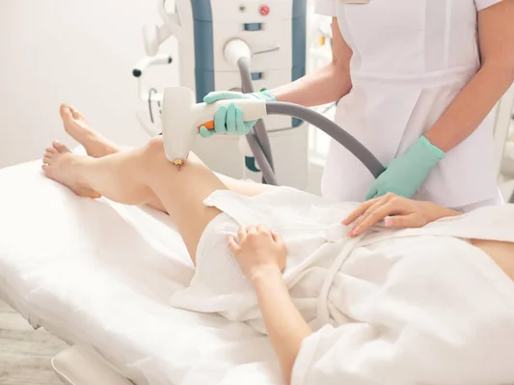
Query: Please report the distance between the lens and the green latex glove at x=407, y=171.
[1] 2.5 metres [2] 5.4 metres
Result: 1
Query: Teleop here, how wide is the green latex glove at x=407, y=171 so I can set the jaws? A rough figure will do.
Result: 0.1 metres
